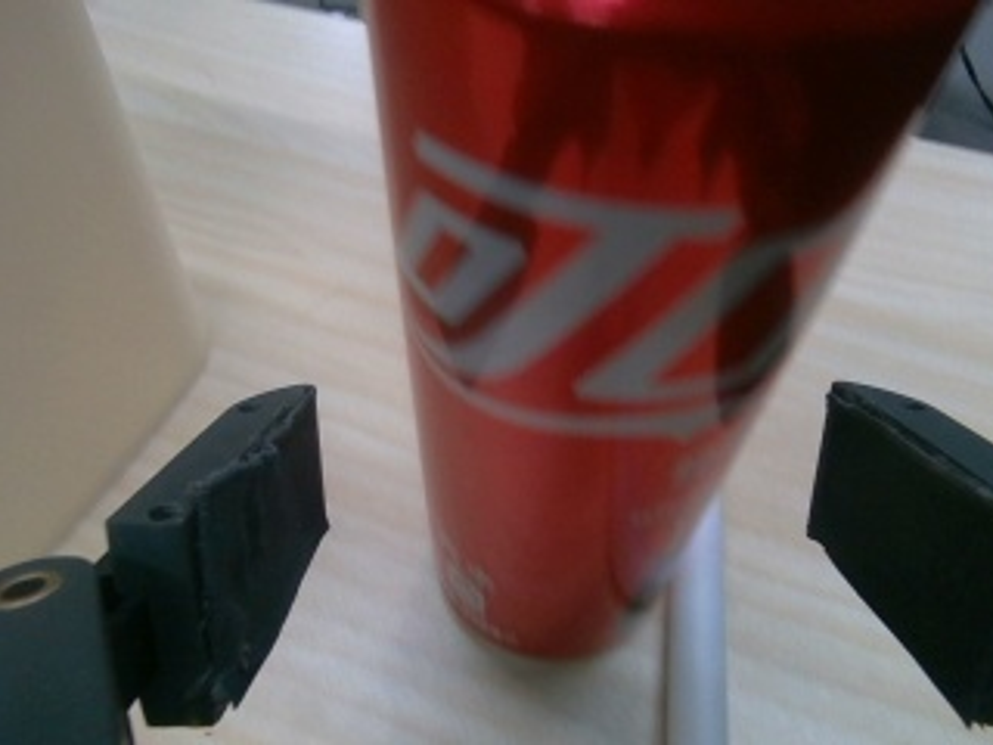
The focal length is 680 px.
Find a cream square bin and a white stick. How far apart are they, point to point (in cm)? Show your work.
Cream square bin: at (29, 349), depth: about 14.0 cm
White stick: at (696, 603), depth: about 15.7 cm
Offset across the image: about 15.6 cm
Depth offset = 15.7 - 14.0 = 1.7 cm
Total distance = sqrt(offset across the image^2 + depth offset^2) = sqrt(15.6^2 + 1.7^2) = 15.7 cm
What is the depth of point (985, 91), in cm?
160.0
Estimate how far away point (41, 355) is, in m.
0.143
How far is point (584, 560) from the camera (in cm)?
11.5
